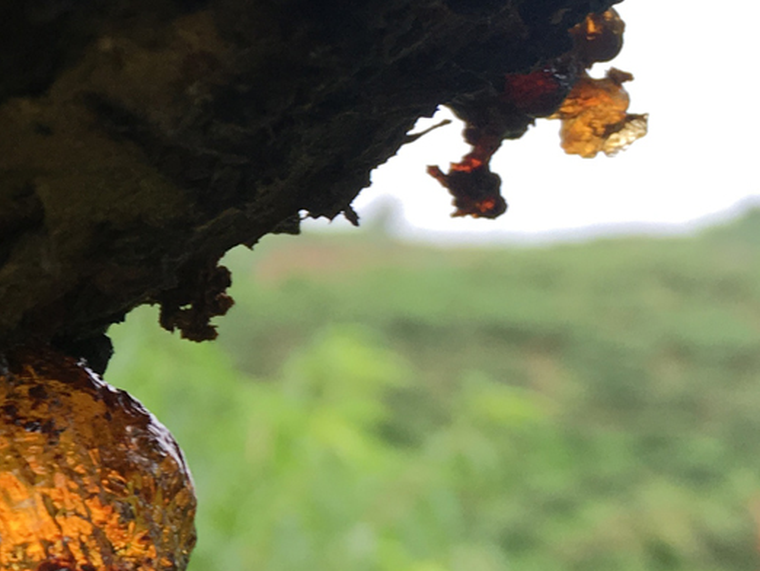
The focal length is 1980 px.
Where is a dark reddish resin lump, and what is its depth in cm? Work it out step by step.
Position in the image: (546, 99)
Opposite edges: (447, 188), (625, 32)
Apparent size = sqrt((625 - 447)^2 + (188 - 32)^2) = 237 px
Physical size ≈ 2.4 cm
Distance = focal length * physical size / apparent size = 1980 * 2.4 / 237 = 20.1 cm
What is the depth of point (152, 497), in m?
0.192
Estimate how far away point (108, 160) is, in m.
0.169
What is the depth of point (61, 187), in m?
0.171
